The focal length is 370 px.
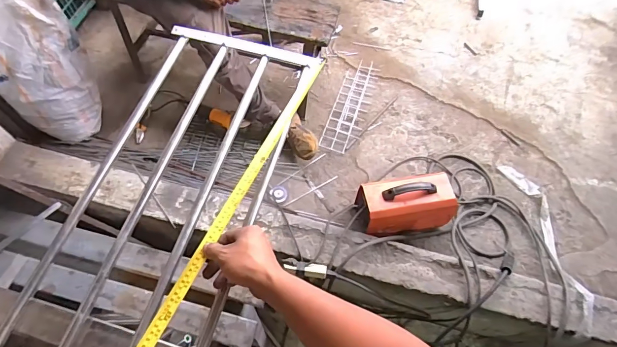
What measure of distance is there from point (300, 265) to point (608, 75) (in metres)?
1.96

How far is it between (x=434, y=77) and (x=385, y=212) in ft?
3.06

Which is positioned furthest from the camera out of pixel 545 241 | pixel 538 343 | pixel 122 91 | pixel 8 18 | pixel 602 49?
pixel 602 49

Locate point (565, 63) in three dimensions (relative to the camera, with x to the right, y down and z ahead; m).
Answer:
(1.336, -0.574, 1.946)

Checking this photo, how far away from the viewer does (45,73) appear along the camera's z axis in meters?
1.27

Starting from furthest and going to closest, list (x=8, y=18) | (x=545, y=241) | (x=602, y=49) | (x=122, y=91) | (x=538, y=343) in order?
(x=602, y=49)
(x=122, y=91)
(x=545, y=241)
(x=538, y=343)
(x=8, y=18)

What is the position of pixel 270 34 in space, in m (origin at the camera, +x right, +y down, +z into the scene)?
(-0.135, -0.499, 1.338)

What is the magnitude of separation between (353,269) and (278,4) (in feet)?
3.26

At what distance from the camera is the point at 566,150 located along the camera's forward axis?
5.363 feet

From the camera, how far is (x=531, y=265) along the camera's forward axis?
1.34m

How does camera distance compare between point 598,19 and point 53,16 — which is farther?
point 598,19

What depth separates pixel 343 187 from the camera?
4.913 ft

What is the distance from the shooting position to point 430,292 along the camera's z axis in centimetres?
120.8

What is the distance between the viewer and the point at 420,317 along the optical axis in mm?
1398

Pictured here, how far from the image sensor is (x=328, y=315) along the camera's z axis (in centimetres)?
46.1

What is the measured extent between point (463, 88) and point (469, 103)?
0.305 ft

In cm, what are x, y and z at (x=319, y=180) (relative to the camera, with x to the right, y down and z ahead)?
(4.3, 2.7, 151.1)

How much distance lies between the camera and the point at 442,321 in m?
1.37

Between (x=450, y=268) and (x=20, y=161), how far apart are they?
61.71 inches

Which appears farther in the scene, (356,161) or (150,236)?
(356,161)

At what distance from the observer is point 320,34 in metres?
1.35

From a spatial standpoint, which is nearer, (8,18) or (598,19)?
(8,18)

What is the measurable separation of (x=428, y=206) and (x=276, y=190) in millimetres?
558
